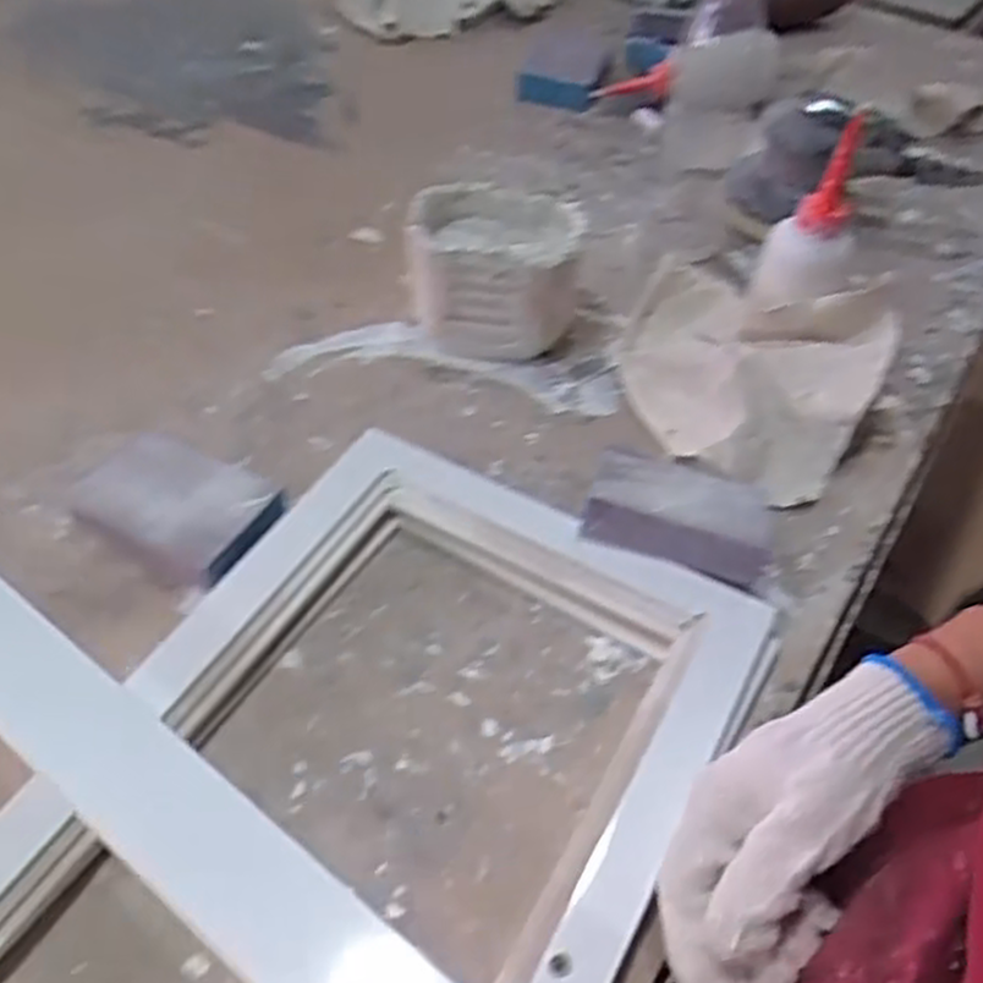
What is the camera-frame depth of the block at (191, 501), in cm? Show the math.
Edges: (106, 456), (246, 552)
Physical span across the line of sight ≈ 9.6 cm
Apparent span = √((246 − 106)² + (552 − 456)²) = 170 px
Focal length ≈ 970 px
Depth = focal length × physical span / apparent span = 970 × 9.6 / 170 = 54.8 cm
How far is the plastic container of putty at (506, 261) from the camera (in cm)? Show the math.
Edges: (408, 271), (578, 271)
Physical span across the line of sight ≈ 11.6 cm
Apparent span = 578 − 408 = 170 px
Depth = focal length × physical span / apparent span = 970 × 11.6 / 170 = 66.2 cm
